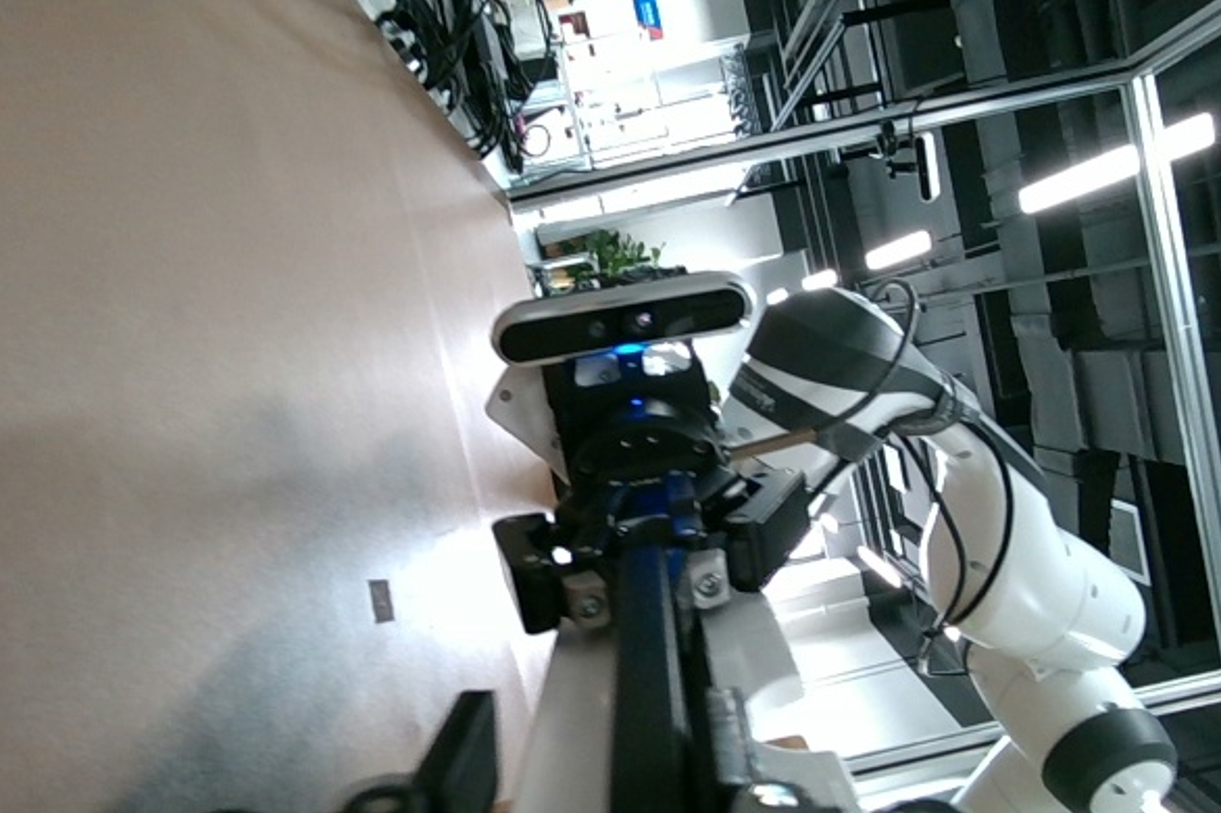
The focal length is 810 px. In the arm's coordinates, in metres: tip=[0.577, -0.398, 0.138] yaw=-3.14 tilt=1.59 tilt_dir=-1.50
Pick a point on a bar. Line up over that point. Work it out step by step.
Bar: pixel (657, 709)
Where the gripper would land: left of the picture
Error right in the picture: about -0.007 m, after correcting for the viewing angle (in raw pixels, the point is right of the landing spot)
Error up in the picture: about -0.015 m
Picture right, in the arm's axes = (cos(yaw), sin(yaw)) = (cos(-3.14), sin(-3.14)) = (-1.000, -0.002)
Picture up, in the arm's axes = (-sin(yaw), cos(yaw)) = (0.002, -1.000)
Move = error right * picture right + error up * picture up = -0.007 * (-1.000, -0.002) + (-0.015) * (0.002, -1.000) = (0.007, 0.015) m
Goal = tip + move = (0.577, -0.398) + (0.007, 0.015) = (0.584, -0.383) m
Distance to move = sqrt(0.007^2 + 0.015^2) = 0.017 m
Lined up already (within 0.02 m)? 0.017 < 0.02, so yes
